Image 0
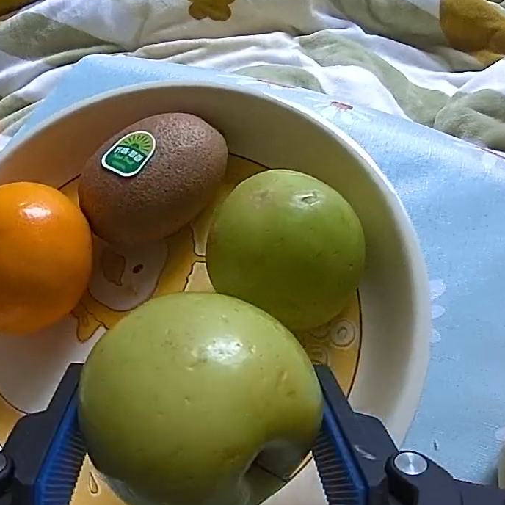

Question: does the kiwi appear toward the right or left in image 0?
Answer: left

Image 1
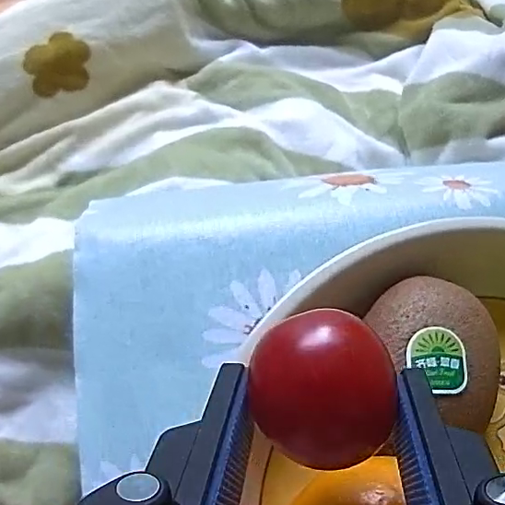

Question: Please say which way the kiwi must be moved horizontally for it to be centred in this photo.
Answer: left

